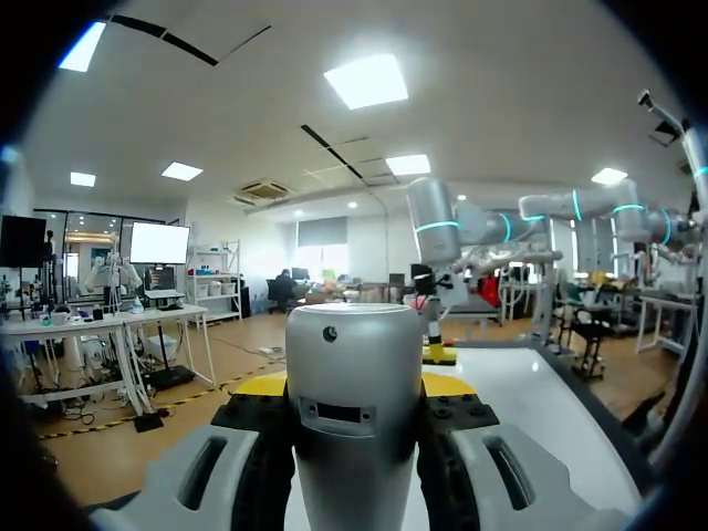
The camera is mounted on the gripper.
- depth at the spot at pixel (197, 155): 2.30 metres
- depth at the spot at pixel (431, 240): 0.46 metres
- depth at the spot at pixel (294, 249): 5.72 metres
